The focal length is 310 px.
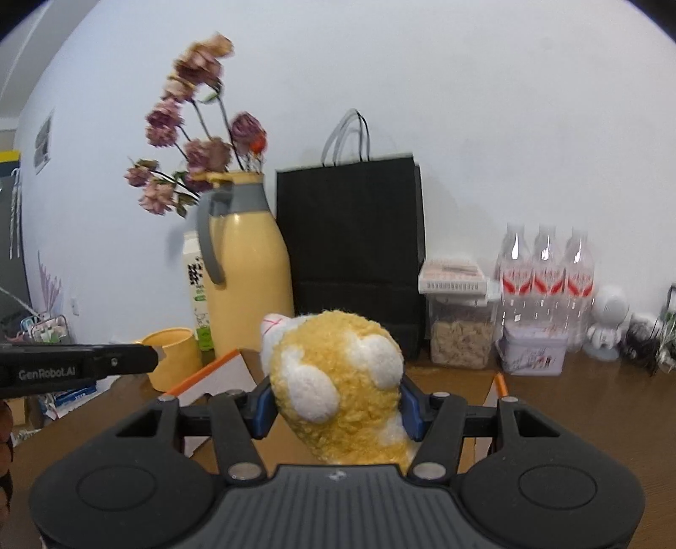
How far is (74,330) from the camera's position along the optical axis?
123.7 cm

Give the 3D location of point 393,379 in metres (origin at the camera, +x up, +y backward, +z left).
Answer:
(-0.028, -0.114, -0.021)

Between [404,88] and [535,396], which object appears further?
[404,88]

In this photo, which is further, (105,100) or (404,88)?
(105,100)

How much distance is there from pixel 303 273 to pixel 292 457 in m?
0.325

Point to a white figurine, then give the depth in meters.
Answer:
(608, 321), 0.398 meters

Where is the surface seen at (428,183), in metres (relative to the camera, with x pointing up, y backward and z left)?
(0.218, -0.519, -0.160)

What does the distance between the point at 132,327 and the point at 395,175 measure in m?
1.033

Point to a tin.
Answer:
[532, 349]

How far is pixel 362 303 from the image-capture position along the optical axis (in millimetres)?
503

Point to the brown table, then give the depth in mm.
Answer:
[592,406], 300 mm

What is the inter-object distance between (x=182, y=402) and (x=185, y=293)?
0.593 metres

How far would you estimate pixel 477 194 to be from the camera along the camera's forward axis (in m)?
0.492

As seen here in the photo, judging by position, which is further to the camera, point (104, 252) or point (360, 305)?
point (104, 252)

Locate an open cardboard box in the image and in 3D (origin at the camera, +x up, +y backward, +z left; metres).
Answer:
(219,380), at (-0.091, -0.353, 0.144)

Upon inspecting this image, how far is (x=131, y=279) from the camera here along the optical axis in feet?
2.950

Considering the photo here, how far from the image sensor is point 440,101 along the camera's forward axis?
1.519 ft

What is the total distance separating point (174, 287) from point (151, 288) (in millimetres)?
121

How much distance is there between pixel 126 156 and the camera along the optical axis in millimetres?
776

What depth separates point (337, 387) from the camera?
112 mm

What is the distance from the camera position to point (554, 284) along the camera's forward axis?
433 mm

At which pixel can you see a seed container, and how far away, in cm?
[460,328], 43.9 cm
